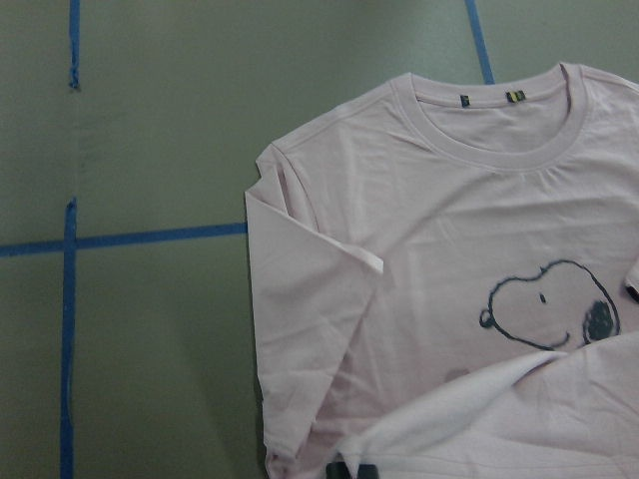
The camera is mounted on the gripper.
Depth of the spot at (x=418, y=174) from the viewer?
41.4 centimetres
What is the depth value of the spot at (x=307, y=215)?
39.0 centimetres
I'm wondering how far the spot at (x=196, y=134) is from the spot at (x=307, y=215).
12.6 centimetres
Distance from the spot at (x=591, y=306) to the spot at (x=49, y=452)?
44.2 centimetres
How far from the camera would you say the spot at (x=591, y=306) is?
39.0 centimetres
